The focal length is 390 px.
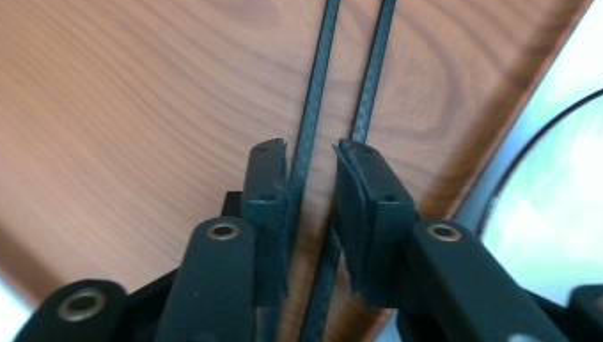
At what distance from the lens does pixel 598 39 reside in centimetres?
15.8

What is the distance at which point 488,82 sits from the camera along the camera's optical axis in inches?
5.71

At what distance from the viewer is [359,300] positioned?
0.12m

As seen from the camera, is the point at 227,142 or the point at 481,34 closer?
the point at 227,142

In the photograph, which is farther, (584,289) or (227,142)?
(227,142)

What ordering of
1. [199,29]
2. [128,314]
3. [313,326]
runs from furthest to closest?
[199,29] → [313,326] → [128,314]

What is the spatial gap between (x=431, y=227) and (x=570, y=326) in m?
0.03

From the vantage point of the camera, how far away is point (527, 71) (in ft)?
0.47

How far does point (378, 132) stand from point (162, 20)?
88 millimetres

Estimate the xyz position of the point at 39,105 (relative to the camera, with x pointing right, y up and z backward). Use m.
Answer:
(-0.089, 0.022, -0.124)

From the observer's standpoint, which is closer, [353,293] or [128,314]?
[128,314]

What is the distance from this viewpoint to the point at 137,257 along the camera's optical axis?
0.12m

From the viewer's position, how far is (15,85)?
0.12 meters

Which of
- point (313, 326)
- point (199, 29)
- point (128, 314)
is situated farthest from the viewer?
point (199, 29)

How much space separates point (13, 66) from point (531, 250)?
18.3cm

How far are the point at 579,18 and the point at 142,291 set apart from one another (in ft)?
0.56

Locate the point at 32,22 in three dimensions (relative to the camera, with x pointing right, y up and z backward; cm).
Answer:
(-9.7, 5.4, -13.0)

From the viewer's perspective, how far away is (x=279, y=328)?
11.8 cm

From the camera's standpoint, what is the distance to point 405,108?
0.455 ft

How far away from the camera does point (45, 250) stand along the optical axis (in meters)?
0.12

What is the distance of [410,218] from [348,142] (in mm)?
31

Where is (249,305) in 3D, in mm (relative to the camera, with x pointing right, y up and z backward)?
(-8, -19, -55)
